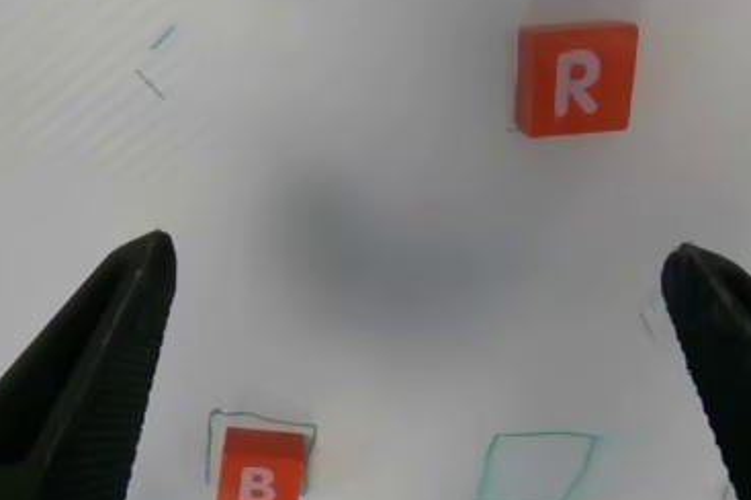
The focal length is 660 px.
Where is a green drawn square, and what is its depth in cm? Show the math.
Location: (535, 462)
Opposite edges: (483, 471), (586, 471)
Span in pixels = 586 - 483 = 103 px
True span ~ 4.3 cm
Depth = focal length * true span / span in pixels = 660 * 4.3 / 103 = 27.6 cm
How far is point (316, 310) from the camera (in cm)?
22.8
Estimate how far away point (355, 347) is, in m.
0.236
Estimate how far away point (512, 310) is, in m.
0.234
